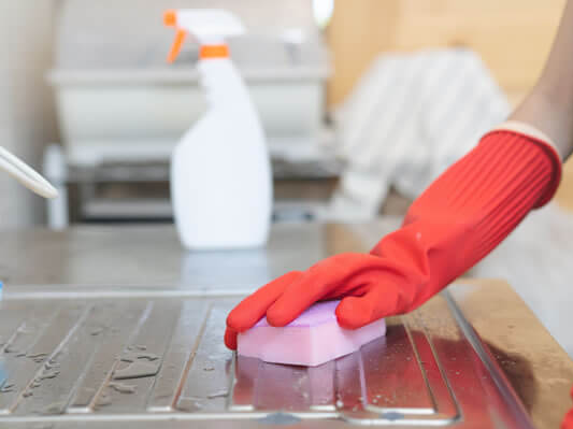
Find the true width of the white spray bottle located at x=220, y=147.
a) 0.046 m b) 0.094 m c) 0.395 m d) 0.193 m
Answer: b) 0.094 m
What distance is the red rubber glove located at x=421, y=240 from the camera at?
a) 4.751 m b) 0.803 m c) 2.626 m d) 1.452 m
Answer: b) 0.803 m
how long is the white spray bottle located at x=220, y=147 actually, not in the image
a) 0.039 m b) 0.072 m c) 0.240 m d) 0.131 m
Answer: c) 0.240 m
How long is the pink sponge located at x=306, y=338, measured along its longest visible side?
a) 0.465 m b) 0.105 m c) 0.221 m
Answer: b) 0.105 m
